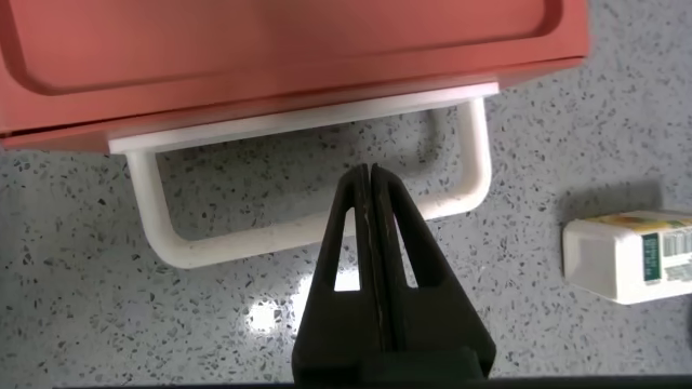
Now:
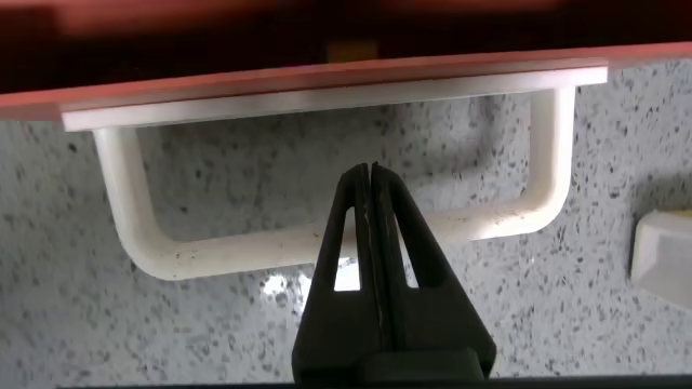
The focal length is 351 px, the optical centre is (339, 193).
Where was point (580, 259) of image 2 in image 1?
[522, 264]
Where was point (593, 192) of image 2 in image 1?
[524, 208]
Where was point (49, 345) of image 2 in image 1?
[80, 370]
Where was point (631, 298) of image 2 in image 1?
[569, 293]
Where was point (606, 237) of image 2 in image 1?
[540, 243]
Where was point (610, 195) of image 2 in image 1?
[538, 209]
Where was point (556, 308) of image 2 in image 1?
[508, 306]
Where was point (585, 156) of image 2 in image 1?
[514, 179]
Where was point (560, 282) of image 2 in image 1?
[508, 284]
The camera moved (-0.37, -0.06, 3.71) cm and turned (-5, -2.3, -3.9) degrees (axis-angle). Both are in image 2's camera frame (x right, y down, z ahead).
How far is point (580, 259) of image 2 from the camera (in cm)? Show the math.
Match in image 1: (522, 264)
Lens distortion: small
Without the rotation = (522, 264) rotated by (5, 2.3, 3.9) degrees = (533, 247)
Parallax in x = 533 - 580 = -47 px
Pixels from centre = 533 - 339 = 194 px
Depth = (focal length * move right - pixels from centre * move ahead) / parallax = (351 * (-0.37) - 194 * 3.71) / (-47) = (-129.87 - 719.74) / (-47) = -849.61 / (-47) = 18.1 cm
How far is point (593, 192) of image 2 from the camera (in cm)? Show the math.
Match in image 1: (524, 208)
Lens distortion: small
Without the rotation = (524, 208) rotated by (5, 2.3, 3.9) degrees = (542, 191)
Parallax in x = 542 - 593 = -51 px
Pixels from centre = 542 - 339 = 203 px
Depth = (focal length * move right - pixels from centre * move ahead) / parallax = (351 * (-0.37) - 203 * 3.71) / (-51) = (-129.87 - 753.13) / (-51) = -883 / (-51) = 17.3 cm
